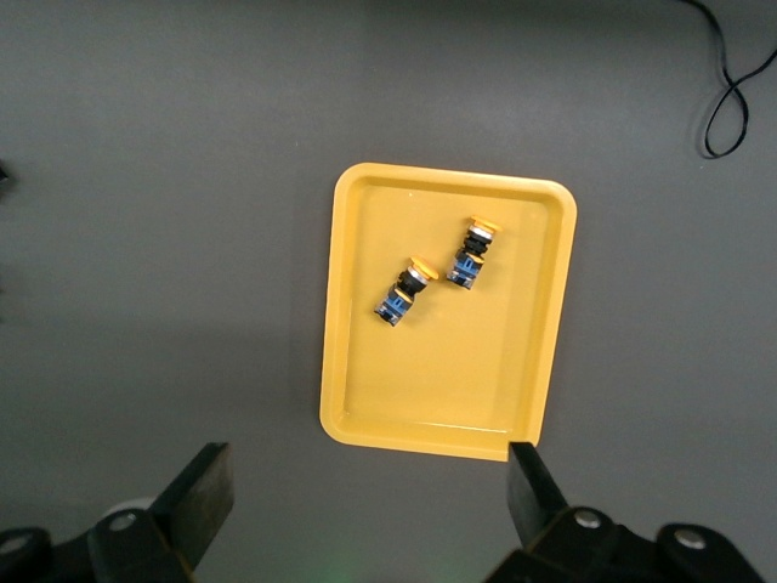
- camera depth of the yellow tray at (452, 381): 57.9 cm
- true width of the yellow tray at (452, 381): 26.3 cm
